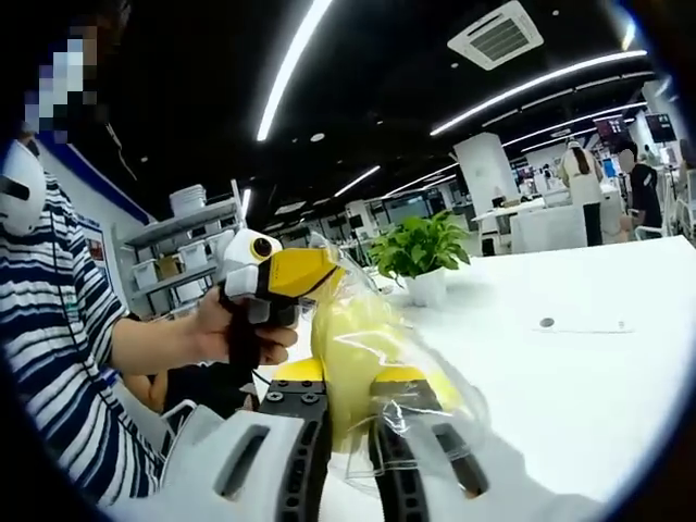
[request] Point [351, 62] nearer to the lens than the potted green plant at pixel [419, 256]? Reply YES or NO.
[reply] NO
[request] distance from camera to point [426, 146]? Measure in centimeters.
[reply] 461.1 cm
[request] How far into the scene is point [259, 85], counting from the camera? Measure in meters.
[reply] 1.749 m
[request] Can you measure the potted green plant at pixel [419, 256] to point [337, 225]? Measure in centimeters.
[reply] 455.9 cm
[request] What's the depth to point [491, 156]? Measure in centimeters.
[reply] 383.4 cm
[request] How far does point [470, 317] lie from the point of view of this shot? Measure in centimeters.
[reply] 57.0 cm
